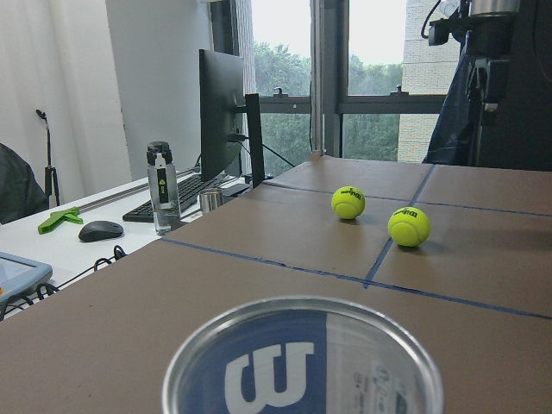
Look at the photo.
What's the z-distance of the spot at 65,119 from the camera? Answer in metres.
2.335 metres
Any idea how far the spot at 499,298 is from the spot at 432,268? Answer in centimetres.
10.7 centimetres
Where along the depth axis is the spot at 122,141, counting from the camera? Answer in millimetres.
2251 millimetres
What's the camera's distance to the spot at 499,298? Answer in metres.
0.525 metres
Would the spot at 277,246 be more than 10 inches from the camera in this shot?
yes
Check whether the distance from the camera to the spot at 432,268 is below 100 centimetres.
yes
